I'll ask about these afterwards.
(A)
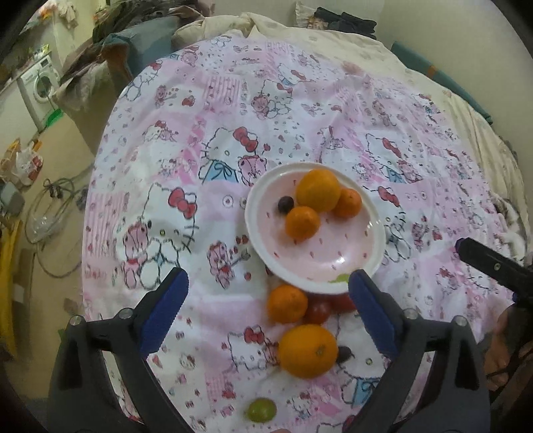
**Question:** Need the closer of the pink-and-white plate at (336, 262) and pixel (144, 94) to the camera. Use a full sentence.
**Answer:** For the pink-and-white plate at (336, 262) versus pixel (144, 94), closer to the camera is the pink-and-white plate at (336, 262).

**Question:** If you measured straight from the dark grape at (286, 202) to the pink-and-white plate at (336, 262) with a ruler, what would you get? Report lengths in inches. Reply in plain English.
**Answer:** Straight-line distance, the dark grape at (286, 202) to the pink-and-white plate at (336, 262): 4.1 inches.

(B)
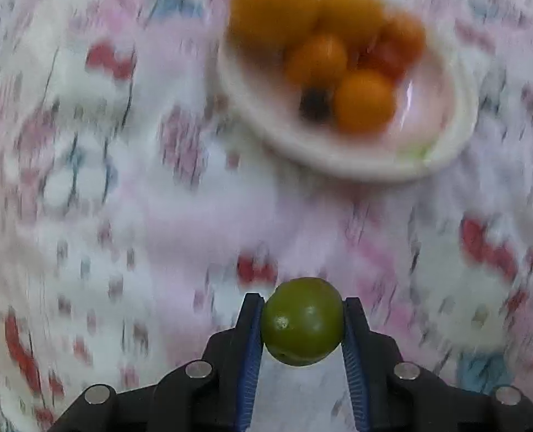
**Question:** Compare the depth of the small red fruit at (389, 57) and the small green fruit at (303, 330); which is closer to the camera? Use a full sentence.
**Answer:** Of the small red fruit at (389, 57) and the small green fruit at (303, 330), the one in front from the camera's view is the small green fruit.

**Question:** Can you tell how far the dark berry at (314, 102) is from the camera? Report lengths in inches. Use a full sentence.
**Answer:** The distance from the camera to the dark berry at (314, 102) is 8.5 inches.

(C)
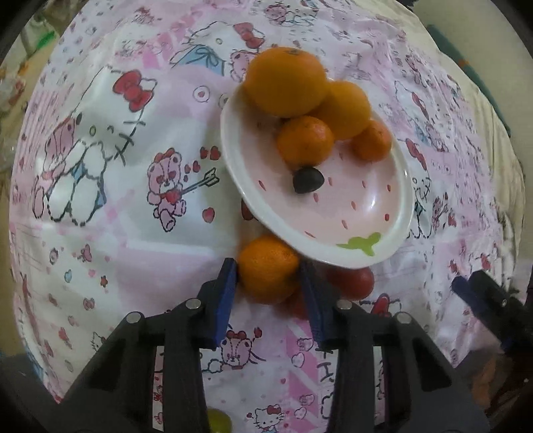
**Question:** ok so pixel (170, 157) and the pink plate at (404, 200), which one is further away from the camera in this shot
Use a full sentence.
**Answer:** Of pixel (170, 157) and the pink plate at (404, 200), the more remote from the camera is the pink plate at (404, 200).

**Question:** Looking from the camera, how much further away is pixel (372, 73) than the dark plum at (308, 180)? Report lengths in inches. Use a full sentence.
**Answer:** Depth-wise, pixel (372, 73) exceeds the dark plum at (308, 180) by 3.8 inches.

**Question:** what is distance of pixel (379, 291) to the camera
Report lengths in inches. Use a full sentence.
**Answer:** Pixel (379, 291) appears at a camera distance of 6.3 inches.

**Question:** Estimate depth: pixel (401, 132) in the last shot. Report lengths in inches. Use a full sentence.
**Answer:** From where the picture was taken, pixel (401, 132) in the last shot is about 8.5 inches away.

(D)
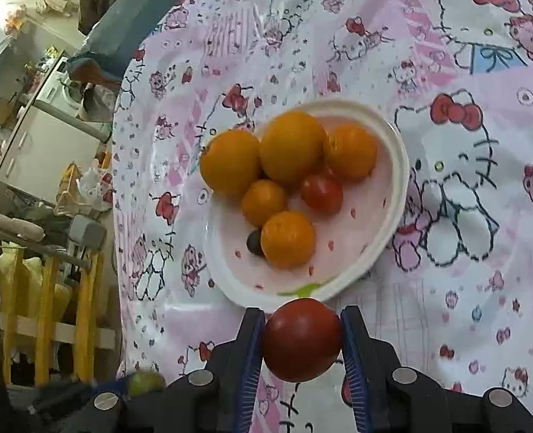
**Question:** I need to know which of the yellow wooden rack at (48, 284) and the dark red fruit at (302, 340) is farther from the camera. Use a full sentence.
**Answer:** Depth comparison of the yellow wooden rack at (48, 284) and the dark red fruit at (302, 340): the farther is the yellow wooden rack.

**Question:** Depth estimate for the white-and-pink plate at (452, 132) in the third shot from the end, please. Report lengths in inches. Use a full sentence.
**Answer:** The z-distance from the camera to the white-and-pink plate at (452, 132) in the third shot from the end is 8.4 inches.

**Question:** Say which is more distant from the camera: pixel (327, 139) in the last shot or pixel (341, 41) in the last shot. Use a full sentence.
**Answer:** Between pixel (327, 139) in the last shot and pixel (341, 41) in the last shot, the more distant from the lens is pixel (341, 41) in the last shot.

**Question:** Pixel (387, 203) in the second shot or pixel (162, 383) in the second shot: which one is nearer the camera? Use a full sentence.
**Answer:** The nearer to the camera, of pixel (387, 203) in the second shot and pixel (162, 383) in the second shot, is pixel (162, 383) in the second shot.

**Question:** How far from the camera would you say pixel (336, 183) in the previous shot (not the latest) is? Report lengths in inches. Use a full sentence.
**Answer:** The camera is separated from pixel (336, 183) in the previous shot (not the latest) by 7.0 inches.

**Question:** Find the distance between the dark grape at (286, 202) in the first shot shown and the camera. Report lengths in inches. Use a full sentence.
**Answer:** The estimated depth of the dark grape at (286, 202) in the first shot shown from the camera is 10.8 inches.

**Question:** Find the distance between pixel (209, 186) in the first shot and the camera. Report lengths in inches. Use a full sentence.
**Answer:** Pixel (209, 186) in the first shot sits 10.4 inches from the camera.

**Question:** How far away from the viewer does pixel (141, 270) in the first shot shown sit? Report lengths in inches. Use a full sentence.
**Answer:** Pixel (141, 270) in the first shot shown appears at a camera distance of 7.7 inches.

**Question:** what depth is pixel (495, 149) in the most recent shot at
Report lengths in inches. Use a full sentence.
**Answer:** Pixel (495, 149) in the most recent shot is at a depth of 6.8 inches.

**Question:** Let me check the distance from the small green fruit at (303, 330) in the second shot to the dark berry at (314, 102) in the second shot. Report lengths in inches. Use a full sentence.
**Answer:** In the real scene, the small green fruit at (303, 330) in the second shot and the dark berry at (314, 102) in the second shot are separated by 6.3 inches, point to point.

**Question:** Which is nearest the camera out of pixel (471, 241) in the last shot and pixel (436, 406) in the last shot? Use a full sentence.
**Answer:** Depth-wise, of pixel (471, 241) in the last shot and pixel (436, 406) in the last shot, the nearer is pixel (436, 406) in the last shot.

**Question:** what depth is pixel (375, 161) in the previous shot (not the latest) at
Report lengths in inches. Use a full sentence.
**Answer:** The camera sees pixel (375, 161) in the previous shot (not the latest) at a depth of 7.4 inches.

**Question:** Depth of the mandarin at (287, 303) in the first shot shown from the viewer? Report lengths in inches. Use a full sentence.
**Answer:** The mandarin at (287, 303) in the first shot shown appears at a camera distance of 7.6 inches.

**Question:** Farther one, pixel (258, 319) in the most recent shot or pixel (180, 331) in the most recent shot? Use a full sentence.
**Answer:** Comparing pixel (258, 319) in the most recent shot with pixel (180, 331) in the most recent shot, the object at greater depth is pixel (180, 331) in the most recent shot.

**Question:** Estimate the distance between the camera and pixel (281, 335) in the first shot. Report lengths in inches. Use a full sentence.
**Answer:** The picture puts pixel (281, 335) in the first shot at a depth of 7.9 inches.

